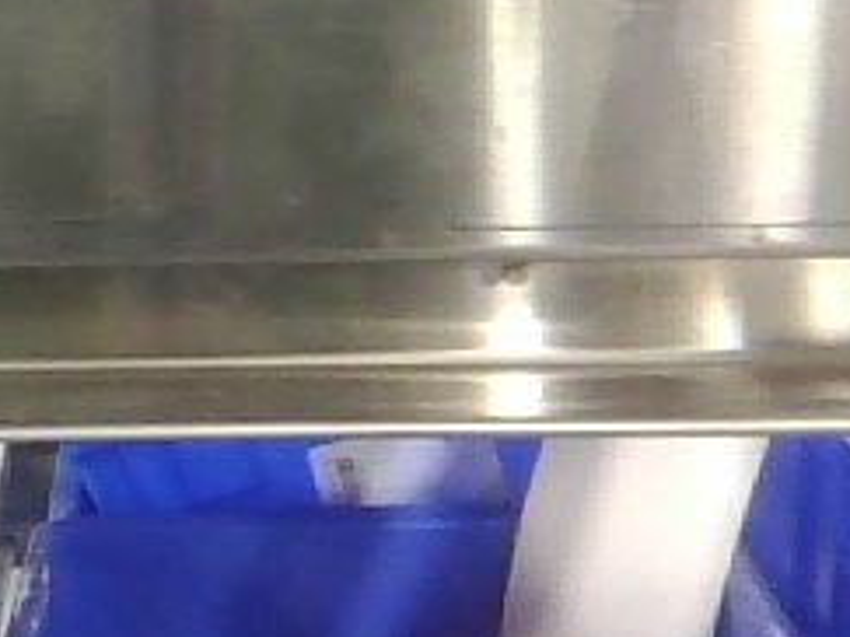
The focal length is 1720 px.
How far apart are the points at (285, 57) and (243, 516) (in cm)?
68.8
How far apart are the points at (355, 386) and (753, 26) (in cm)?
9.5
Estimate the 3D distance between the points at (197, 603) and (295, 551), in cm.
5.8
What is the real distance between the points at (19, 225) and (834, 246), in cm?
13.0
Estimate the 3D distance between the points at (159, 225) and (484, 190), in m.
0.052
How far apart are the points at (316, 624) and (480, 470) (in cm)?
12.3
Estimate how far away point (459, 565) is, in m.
0.875
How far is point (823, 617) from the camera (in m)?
1.058
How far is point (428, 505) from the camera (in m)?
0.932
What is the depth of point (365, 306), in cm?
30.8
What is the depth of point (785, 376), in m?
0.310
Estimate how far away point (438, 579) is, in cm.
87.6
